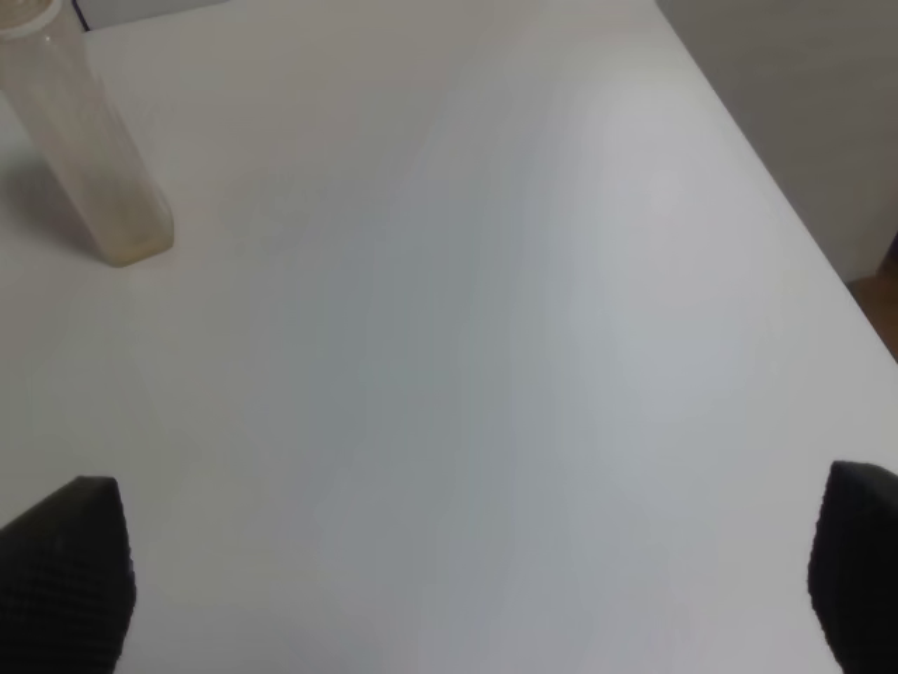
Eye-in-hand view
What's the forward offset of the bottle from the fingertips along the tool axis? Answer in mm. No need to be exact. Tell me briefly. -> Around 320 millimetres forward.
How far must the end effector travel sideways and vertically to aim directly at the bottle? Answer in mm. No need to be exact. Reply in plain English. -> 188 millimetres to the left and 29 millimetres up to line up with the bottle.
